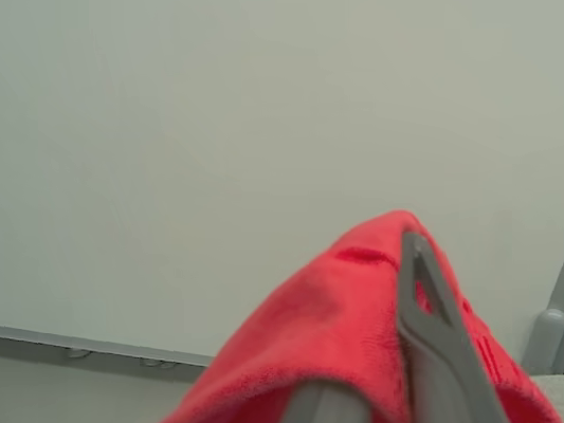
Q: Going by depth from the camera, is the surface at column 267, row 80 the nearer one relative to the surface at column 150, row 401? (yes/no)
A: Yes.
Q: Estimate how far from the lens the surface at column 20, row 251 is.
A: About 740 mm.
Q: Does the camera see the surface at column 134, row 306 at a greater distance than the surface at column 503, row 23? (yes/no)
A: Yes.
